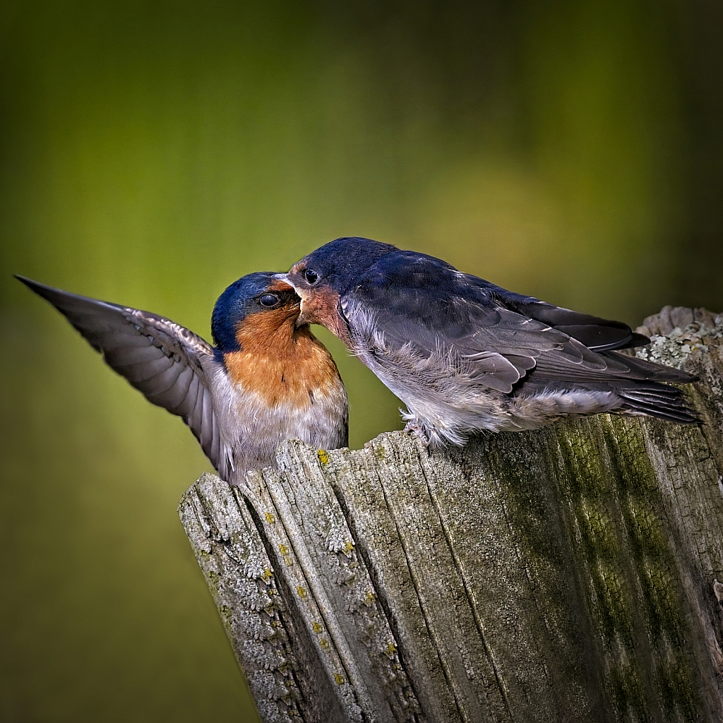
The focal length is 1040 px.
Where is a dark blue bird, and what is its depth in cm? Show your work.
Pixel: (476, 344)
Opposite edges: (282, 278), (696, 420)
Apparent size = √((696 - 282)² + (420 - 278)²) = 438 px
Physical size ≈ 12.0 cm
Depth = focal length × physical size / apparent size = 1040 × 12.0 / 438 = 28.5 cm
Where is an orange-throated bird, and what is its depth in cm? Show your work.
Pixel: (224, 373)
Opposite edges: (20, 278), (347, 417)
Apparent size = √((347 - 20)² + (417 - 278)²) = 355 px
Physical size ≈ 11.4 cm
Depth = focal length × physical size / apparent size = 1040 × 11.4 / 355 = 33.4 cm
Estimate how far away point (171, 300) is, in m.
0.383
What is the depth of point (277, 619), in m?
0.249
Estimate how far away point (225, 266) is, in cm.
38.6
